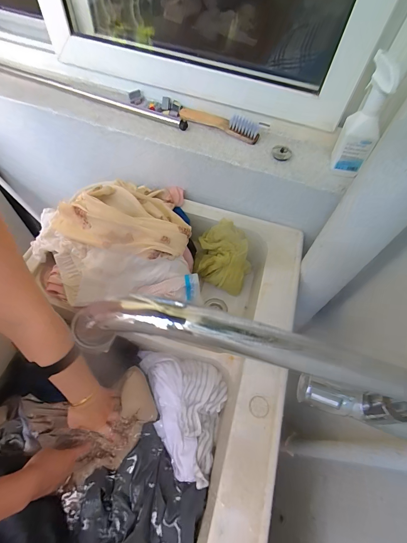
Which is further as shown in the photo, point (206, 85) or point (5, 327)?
point (206, 85)

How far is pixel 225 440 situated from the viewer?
49.4 cm

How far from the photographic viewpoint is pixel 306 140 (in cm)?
63.1

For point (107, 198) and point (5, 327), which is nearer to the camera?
point (5, 327)

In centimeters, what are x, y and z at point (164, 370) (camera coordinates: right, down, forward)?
(-8.4, 21.7, 57.3)

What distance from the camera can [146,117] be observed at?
660 mm

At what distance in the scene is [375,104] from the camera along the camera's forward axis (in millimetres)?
465

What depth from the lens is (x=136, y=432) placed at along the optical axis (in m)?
0.51

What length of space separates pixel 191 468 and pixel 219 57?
2.815ft

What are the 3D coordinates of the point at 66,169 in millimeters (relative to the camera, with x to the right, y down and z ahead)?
(-417, -311, 824)

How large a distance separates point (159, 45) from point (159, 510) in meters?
0.94

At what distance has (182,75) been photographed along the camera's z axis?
0.62 m

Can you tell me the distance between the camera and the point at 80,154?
75.5 cm

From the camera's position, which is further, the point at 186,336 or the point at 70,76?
the point at 70,76

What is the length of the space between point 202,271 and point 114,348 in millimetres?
279

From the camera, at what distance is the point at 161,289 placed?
0.56 metres

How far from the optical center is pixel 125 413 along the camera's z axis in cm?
52.4

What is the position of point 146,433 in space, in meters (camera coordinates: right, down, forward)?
(-0.112, 0.322, 0.515)

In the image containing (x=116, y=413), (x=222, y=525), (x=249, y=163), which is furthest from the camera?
(x=249, y=163)

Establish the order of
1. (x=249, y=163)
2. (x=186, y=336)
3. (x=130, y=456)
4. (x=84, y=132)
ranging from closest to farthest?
(x=186, y=336) < (x=130, y=456) < (x=249, y=163) < (x=84, y=132)

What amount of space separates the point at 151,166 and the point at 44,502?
719 mm

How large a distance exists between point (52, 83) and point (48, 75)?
0.144ft

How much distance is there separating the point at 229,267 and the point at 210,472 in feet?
1.37
